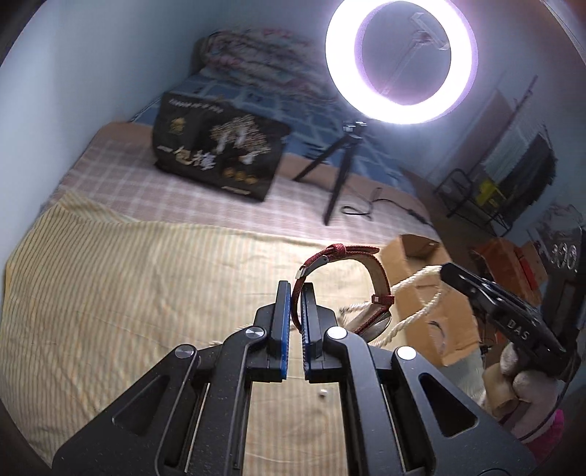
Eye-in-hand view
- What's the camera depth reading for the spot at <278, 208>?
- Roughly 16.4 inches.
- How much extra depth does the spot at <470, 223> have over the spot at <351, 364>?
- Roughly 72.2 inches.
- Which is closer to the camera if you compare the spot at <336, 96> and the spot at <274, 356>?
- The spot at <274, 356>.
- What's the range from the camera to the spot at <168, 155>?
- Roughly 13.3 inches.
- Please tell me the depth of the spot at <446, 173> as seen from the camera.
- Roughly 77.8 inches.
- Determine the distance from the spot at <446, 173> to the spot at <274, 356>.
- Roughly 102.7 inches.
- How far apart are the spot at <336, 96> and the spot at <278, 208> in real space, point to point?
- Roughly 35.2 inches.
